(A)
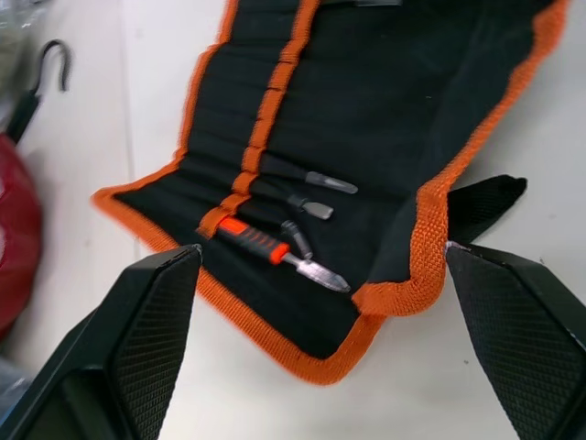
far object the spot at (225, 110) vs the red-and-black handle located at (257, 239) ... The spot at (225, 110).
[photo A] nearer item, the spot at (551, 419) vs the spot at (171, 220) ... The spot at (551, 419).
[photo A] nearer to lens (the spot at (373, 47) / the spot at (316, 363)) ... The spot at (316, 363).
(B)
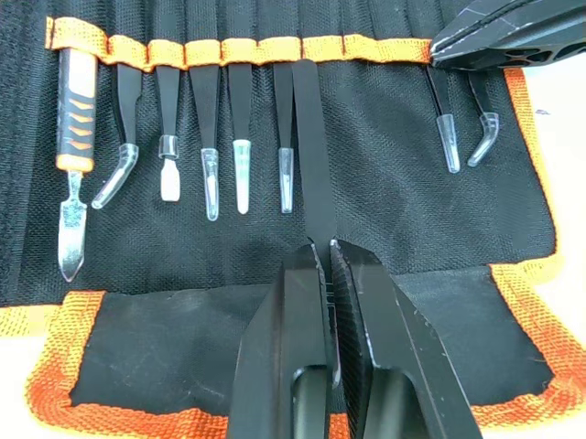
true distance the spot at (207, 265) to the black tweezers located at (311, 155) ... 5 centimetres.
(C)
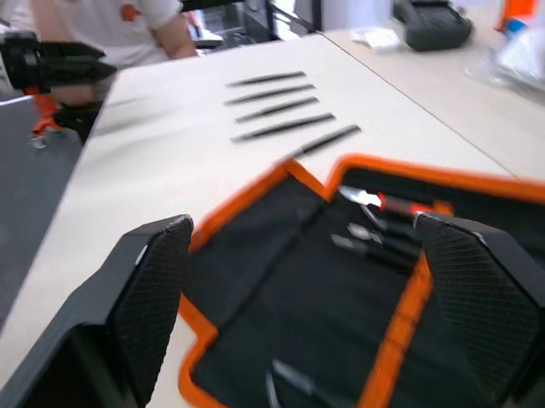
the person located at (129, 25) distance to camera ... 95 centimetres.
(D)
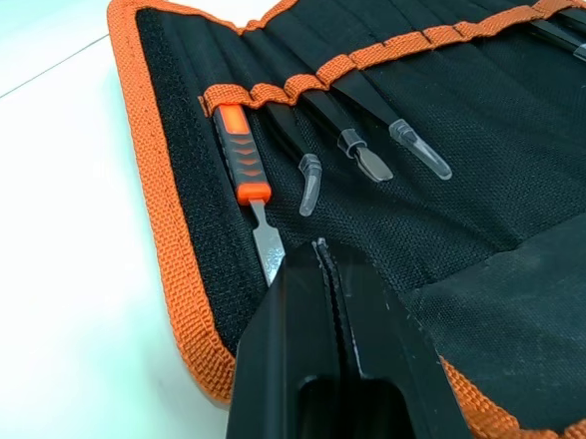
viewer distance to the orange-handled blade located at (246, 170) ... 12 centimetres.
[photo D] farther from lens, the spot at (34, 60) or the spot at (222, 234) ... The spot at (34, 60).
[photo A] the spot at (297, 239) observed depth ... 18 centimetres.
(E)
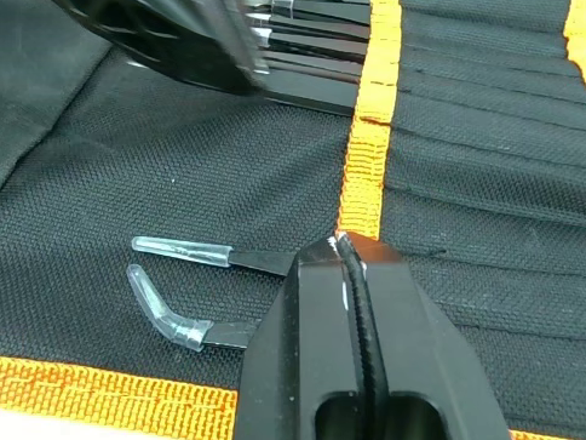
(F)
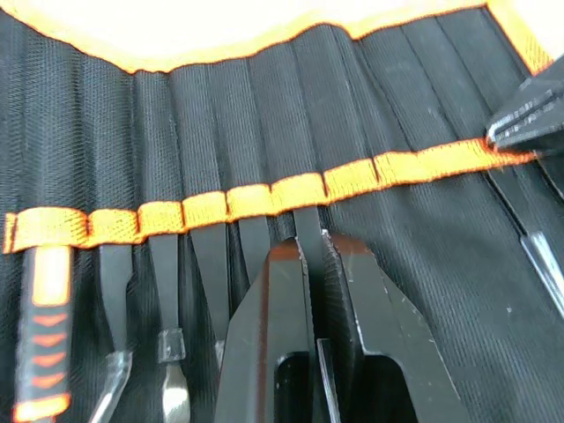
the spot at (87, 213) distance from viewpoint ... 10 centimetres.
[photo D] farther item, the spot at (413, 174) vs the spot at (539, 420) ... The spot at (413, 174).
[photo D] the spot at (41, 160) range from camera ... 14 centimetres.
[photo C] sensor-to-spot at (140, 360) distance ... 7 centimetres.
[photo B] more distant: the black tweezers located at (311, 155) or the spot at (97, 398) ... The black tweezers located at (311, 155).
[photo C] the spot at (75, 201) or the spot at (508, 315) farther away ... The spot at (75, 201).
